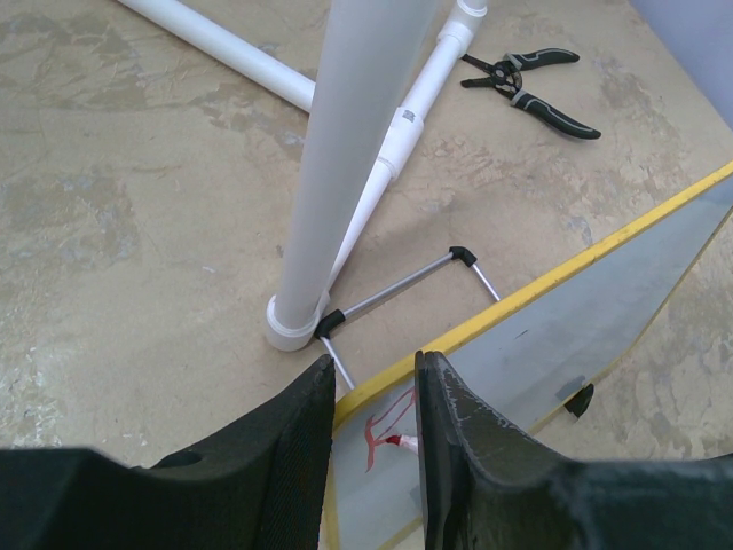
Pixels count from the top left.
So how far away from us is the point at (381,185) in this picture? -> 405 mm.
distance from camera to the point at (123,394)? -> 319 mm.
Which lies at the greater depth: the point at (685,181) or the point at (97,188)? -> The point at (685,181).
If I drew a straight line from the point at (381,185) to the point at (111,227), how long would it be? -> 200 mm.
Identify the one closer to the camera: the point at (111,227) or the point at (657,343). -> The point at (111,227).
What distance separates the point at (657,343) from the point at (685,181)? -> 226 mm.
